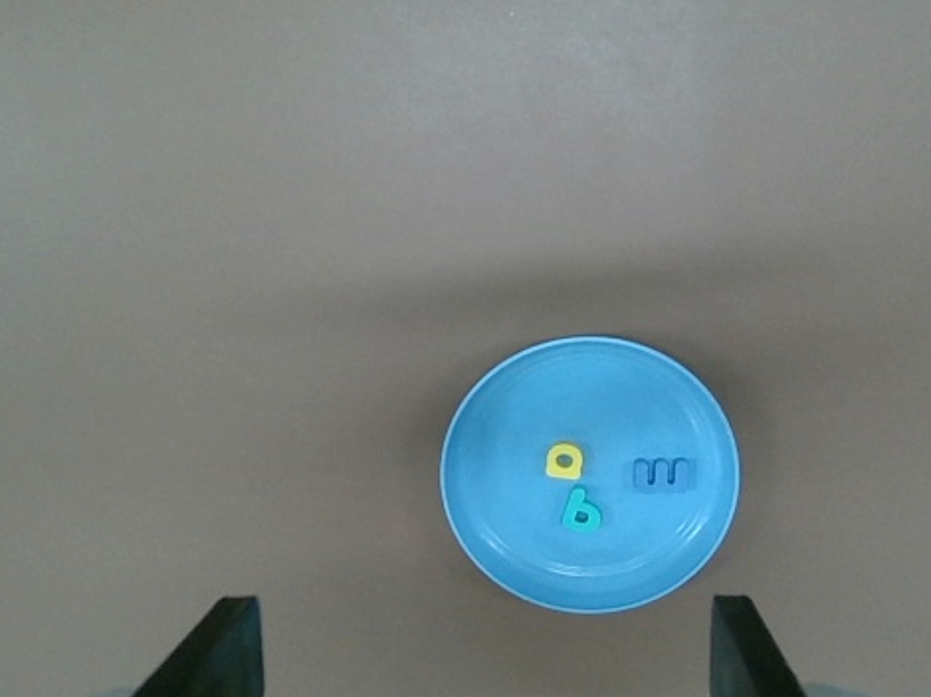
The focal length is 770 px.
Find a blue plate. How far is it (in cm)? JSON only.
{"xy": [591, 454], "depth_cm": 52.3}
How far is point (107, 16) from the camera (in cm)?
47.7
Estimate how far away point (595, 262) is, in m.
0.50
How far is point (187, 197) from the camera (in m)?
0.50
